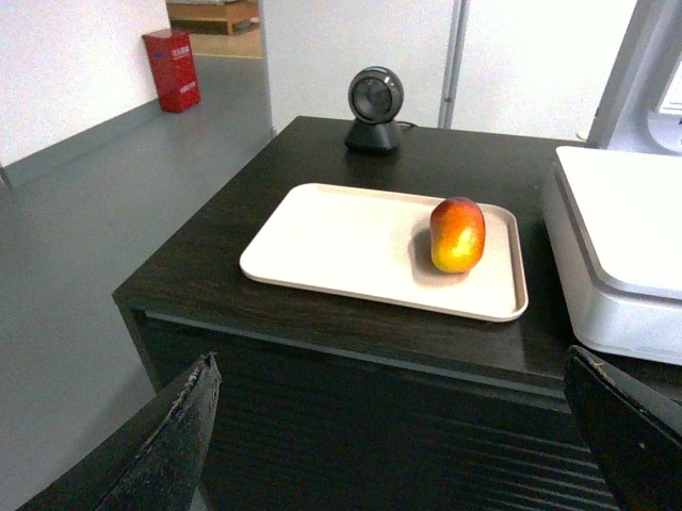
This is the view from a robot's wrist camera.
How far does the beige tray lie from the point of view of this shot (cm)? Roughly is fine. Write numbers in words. Fifty-two centimetres.
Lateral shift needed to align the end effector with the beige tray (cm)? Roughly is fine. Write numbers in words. Left: two centimetres.
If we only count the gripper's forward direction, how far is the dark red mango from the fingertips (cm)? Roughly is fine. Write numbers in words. Thirty-two centimetres.
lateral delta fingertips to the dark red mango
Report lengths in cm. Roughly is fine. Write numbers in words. Right: ten centimetres.
